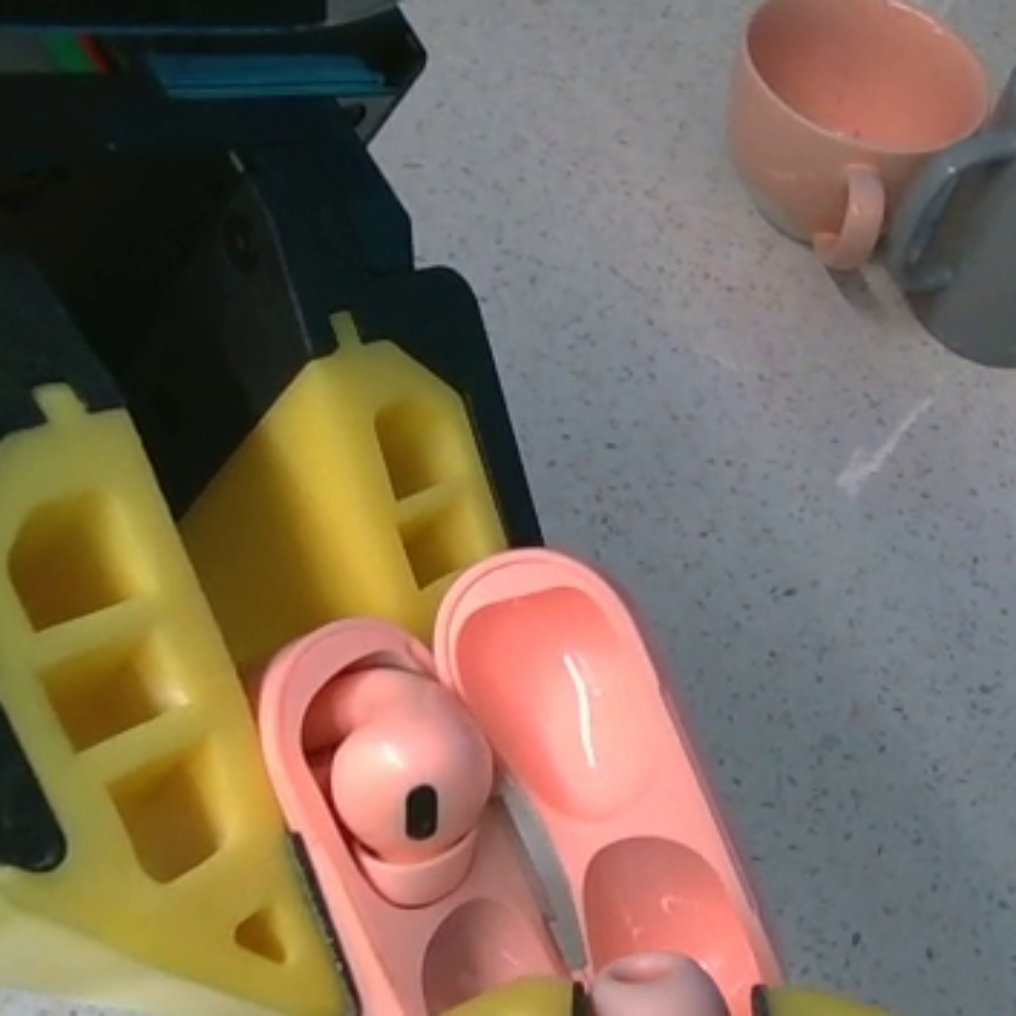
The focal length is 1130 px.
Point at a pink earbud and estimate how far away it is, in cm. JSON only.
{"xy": [410, 764], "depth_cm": 10.1}
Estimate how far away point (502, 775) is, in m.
0.115
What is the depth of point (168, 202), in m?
0.109
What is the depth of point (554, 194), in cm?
53.0
